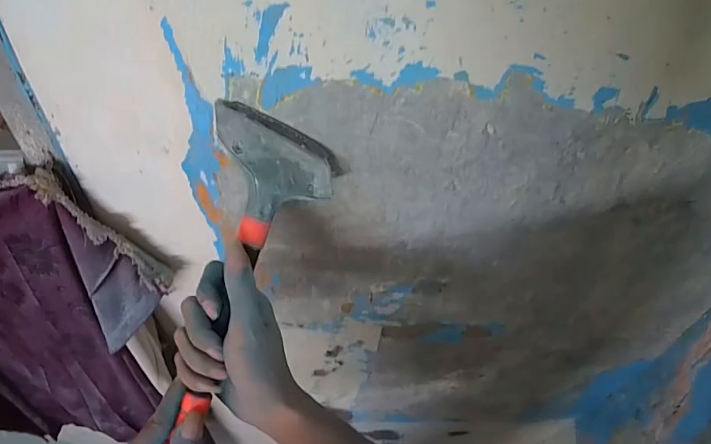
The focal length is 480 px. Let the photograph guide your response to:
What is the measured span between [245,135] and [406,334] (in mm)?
393

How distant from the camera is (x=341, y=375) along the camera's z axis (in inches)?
29.04

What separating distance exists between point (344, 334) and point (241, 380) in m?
0.314

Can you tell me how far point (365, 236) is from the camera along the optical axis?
45.0cm

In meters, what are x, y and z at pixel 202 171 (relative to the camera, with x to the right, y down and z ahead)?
(-0.121, -0.041, 0.365)

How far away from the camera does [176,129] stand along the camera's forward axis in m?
0.333

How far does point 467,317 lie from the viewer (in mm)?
590

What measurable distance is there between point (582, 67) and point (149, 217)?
39.7 centimetres

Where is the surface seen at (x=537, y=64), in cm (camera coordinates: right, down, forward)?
(13.4, -10.5, 30.7)

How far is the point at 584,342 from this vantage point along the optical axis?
69.1cm

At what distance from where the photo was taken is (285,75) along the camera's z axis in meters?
0.308

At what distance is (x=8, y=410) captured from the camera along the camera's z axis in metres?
0.942

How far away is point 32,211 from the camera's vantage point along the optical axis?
1.260 feet

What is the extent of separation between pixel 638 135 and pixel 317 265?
33.7cm

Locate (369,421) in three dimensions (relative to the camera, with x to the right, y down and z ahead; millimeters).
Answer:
(48, 414, 946)

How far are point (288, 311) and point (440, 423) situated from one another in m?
0.614

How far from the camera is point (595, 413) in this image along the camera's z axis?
0.949 meters
